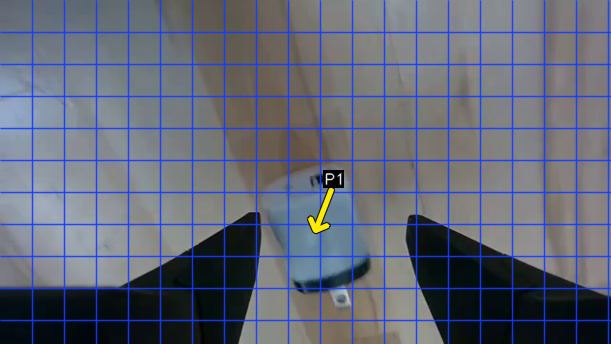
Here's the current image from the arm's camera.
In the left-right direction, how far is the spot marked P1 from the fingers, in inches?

0.3in to the left.

